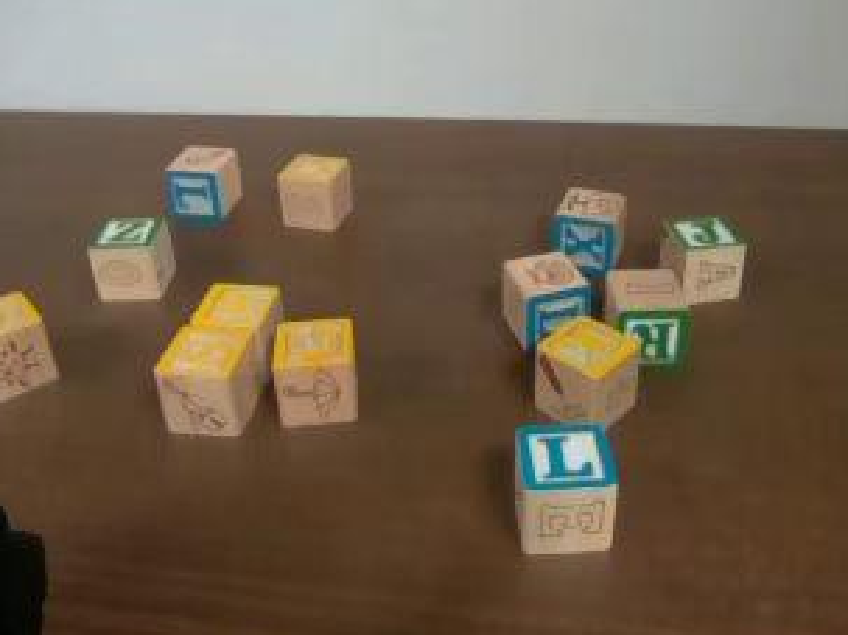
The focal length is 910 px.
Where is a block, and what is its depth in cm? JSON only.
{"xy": [566, 474], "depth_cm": 29.7}
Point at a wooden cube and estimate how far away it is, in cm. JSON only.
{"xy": [1, 328], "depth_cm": 37.6}
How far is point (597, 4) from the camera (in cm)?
59.7
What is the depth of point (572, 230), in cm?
45.5
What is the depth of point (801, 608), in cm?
28.6
